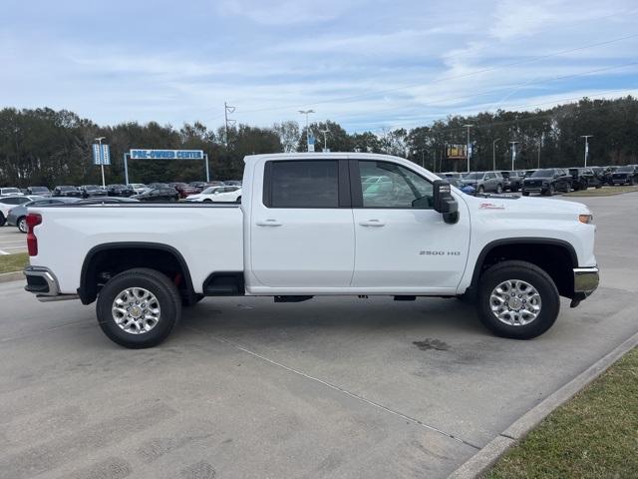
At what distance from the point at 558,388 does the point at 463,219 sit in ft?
5.95

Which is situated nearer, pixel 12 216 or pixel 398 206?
pixel 398 206

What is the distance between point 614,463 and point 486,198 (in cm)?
309

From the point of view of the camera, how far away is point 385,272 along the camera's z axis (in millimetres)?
5301

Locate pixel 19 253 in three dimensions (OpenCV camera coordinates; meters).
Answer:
(-7.14, 0.34, 12.66)

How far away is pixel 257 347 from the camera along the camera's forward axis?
539cm

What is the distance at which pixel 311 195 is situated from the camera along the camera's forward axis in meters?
5.35

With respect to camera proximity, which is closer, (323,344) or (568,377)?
(568,377)

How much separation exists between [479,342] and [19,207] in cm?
2267

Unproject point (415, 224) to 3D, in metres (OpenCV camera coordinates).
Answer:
(0.95, -0.15, 5.24)

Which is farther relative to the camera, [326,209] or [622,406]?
[326,209]

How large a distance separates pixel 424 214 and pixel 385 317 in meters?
1.66

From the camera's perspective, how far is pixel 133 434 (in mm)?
3611

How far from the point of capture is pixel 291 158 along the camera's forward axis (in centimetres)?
543

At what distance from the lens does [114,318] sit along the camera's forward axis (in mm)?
5312

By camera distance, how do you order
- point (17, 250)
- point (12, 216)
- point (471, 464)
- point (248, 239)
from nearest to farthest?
point (471, 464) < point (248, 239) < point (17, 250) < point (12, 216)

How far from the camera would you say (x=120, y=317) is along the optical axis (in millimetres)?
5336

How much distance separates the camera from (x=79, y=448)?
11.3 feet

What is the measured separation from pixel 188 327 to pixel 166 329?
80 centimetres

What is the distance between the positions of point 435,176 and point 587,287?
187 cm

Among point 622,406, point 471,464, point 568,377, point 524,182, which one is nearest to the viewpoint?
point 471,464

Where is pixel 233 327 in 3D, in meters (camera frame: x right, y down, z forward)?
(-0.98, 1.02, 6.12)

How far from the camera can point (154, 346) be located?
5.42m
